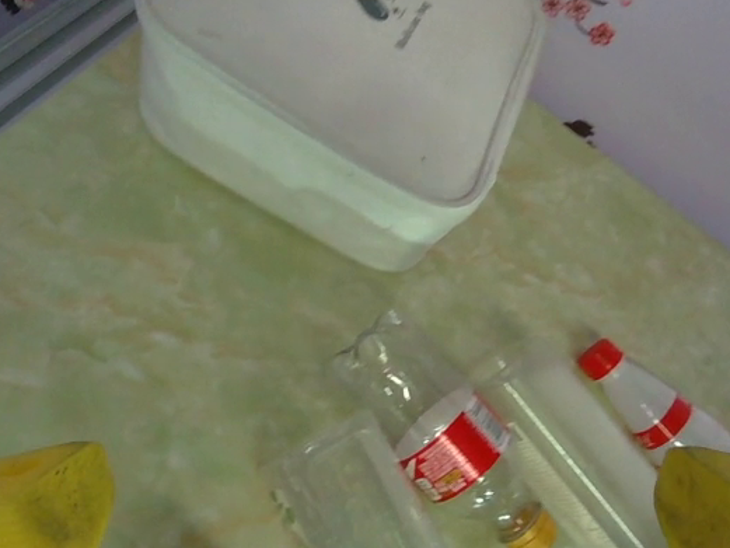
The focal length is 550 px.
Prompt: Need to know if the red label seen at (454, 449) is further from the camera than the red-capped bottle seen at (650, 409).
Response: no

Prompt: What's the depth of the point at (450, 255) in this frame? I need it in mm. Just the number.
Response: 413

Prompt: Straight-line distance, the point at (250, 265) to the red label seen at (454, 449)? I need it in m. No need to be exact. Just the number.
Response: 0.16

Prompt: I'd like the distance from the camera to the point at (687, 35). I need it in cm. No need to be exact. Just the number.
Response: 45

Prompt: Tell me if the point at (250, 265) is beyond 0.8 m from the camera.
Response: no

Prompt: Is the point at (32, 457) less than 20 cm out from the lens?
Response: yes

